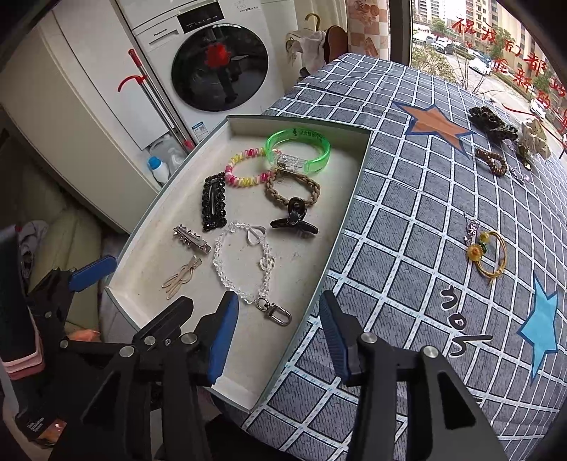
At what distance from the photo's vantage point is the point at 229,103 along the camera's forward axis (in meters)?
0.962

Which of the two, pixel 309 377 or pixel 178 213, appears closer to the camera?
pixel 309 377

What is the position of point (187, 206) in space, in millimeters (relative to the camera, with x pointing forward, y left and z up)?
(256, 114, 45)

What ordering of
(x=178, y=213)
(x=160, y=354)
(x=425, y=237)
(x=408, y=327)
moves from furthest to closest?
1. (x=178, y=213)
2. (x=425, y=237)
3. (x=408, y=327)
4. (x=160, y=354)

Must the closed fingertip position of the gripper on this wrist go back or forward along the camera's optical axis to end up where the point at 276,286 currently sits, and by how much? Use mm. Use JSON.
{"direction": "forward", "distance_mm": 57}

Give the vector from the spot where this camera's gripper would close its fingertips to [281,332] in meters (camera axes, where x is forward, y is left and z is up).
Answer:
(0.039, -0.002, -0.037)

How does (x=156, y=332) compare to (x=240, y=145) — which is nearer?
(x=156, y=332)

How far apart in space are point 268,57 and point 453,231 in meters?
1.175

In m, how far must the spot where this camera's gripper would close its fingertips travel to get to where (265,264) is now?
0.071

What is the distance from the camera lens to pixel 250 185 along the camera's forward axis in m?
0.243

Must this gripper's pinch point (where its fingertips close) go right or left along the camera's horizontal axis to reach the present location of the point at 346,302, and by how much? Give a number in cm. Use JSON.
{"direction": "right", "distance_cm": 5.6}

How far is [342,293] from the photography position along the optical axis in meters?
0.175

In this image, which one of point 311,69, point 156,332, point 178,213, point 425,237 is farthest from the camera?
point 311,69

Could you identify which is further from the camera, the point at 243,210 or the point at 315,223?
the point at 243,210

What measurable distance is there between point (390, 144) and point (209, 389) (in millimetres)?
327

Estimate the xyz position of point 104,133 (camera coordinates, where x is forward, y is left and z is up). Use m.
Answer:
(0.517, 0.615, 0.387)

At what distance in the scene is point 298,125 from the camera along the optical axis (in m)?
0.248

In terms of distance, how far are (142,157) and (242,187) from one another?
39.63 inches

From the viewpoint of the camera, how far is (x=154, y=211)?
23.4 centimetres

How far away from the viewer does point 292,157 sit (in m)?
0.221

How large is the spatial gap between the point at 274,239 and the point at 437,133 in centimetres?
29.7

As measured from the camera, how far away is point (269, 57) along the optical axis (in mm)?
841

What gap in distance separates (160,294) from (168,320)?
113mm

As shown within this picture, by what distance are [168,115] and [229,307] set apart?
95.1cm

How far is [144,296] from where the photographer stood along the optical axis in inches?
8.34

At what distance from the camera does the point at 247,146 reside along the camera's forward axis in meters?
0.284

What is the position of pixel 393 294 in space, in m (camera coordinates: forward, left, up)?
(0.163, -0.099, -0.044)
